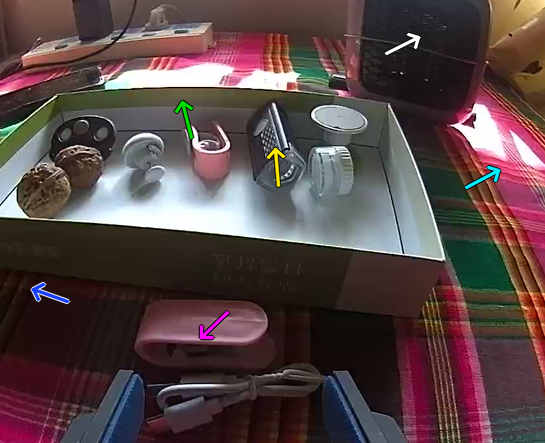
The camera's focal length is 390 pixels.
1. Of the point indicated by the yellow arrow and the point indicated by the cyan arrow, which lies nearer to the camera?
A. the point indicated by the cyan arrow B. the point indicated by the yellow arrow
B
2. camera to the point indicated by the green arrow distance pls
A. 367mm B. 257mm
B
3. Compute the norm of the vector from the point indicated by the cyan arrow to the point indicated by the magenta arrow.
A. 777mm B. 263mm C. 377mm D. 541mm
B
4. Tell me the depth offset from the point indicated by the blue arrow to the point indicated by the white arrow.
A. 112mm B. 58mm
A
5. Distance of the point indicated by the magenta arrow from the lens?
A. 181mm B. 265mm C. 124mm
C
